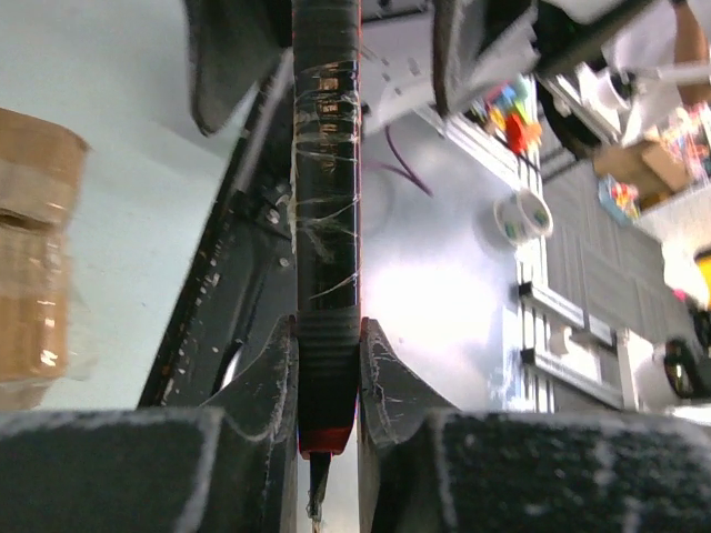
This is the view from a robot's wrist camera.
point (124, 277) distance from viewpoint (centimetres)	43.6
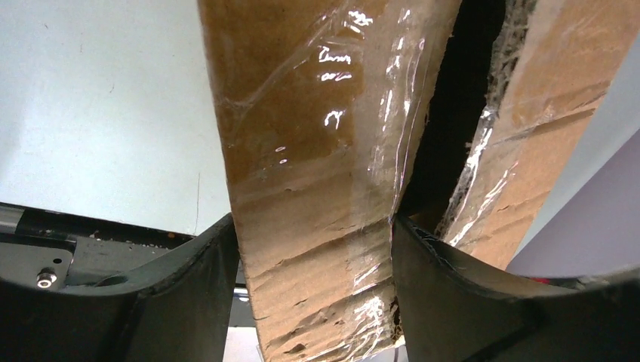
point (54, 111) distance from viewpoint (centimetres)	23.1
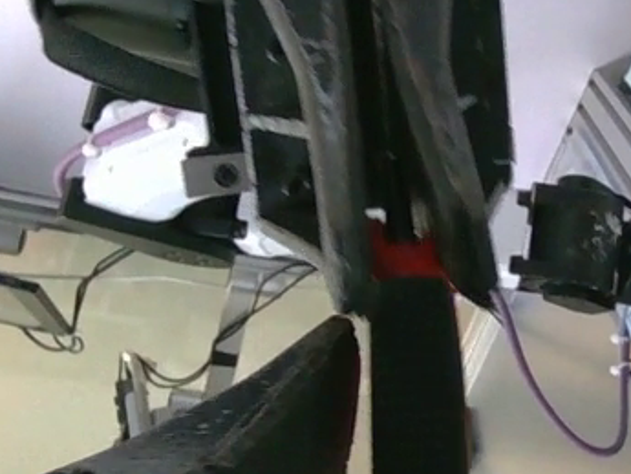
point (604, 79) distance from viewpoint (centimetres)	77.5
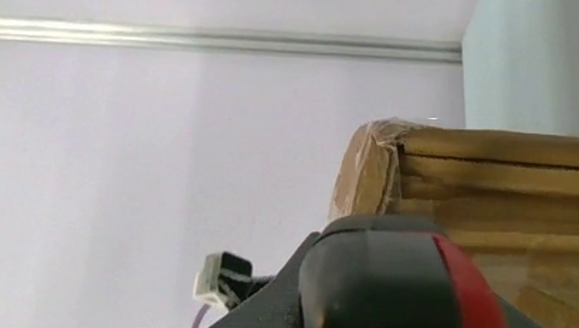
point (416, 75) distance from viewpoint (centimetres)	106.4
